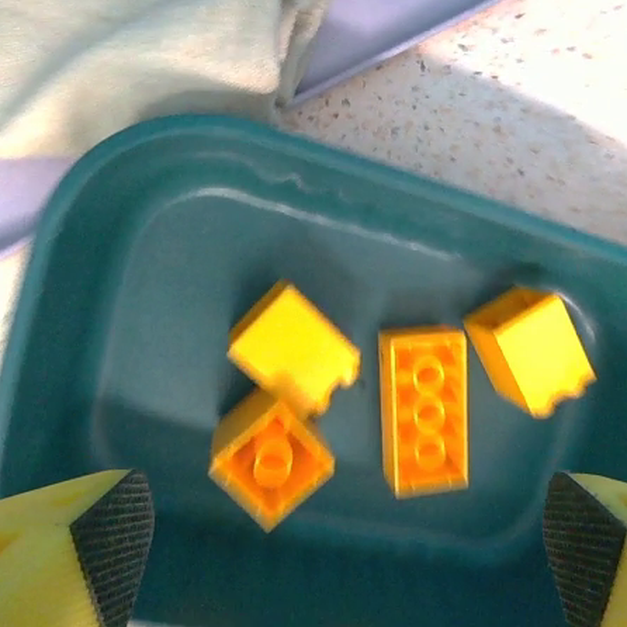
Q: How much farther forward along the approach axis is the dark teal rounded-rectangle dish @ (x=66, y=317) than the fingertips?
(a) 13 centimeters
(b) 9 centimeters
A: (b)
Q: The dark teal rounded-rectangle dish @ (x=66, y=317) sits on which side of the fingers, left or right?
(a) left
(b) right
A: (a)
